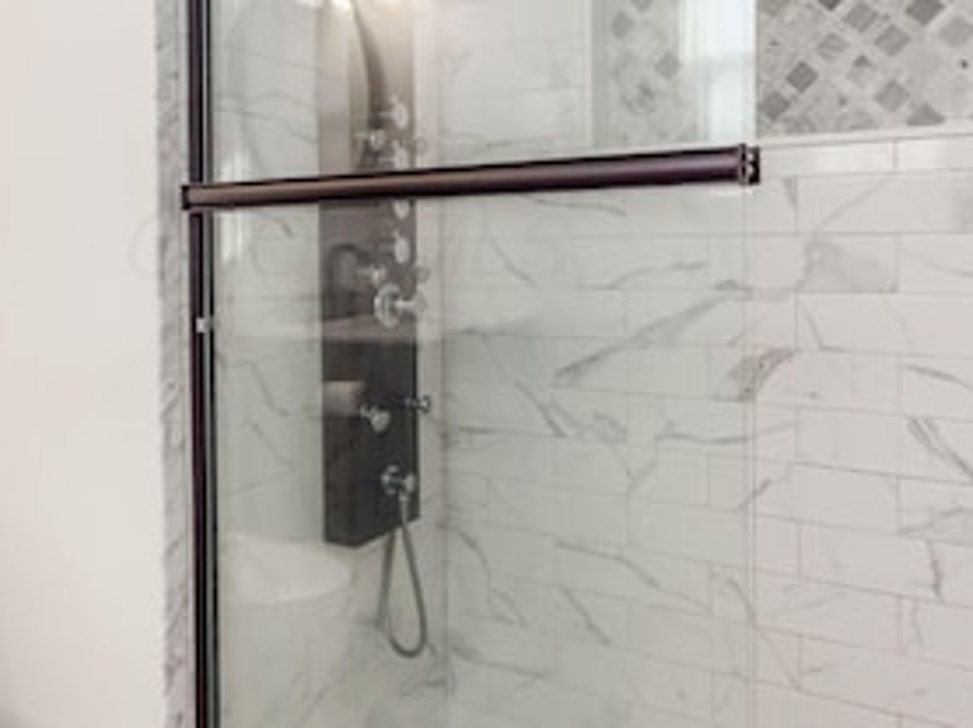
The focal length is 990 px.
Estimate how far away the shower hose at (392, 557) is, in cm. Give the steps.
Opposite edges: (394, 491), (423, 654)
Actual size ≈ 25.7 cm
Size in pixels = √((423 − 394)² + (654 − 491)²) = 166 px
Depth = focal length × actual size / size in pixels = 990 × 25.7 / 166 = 153.3 cm
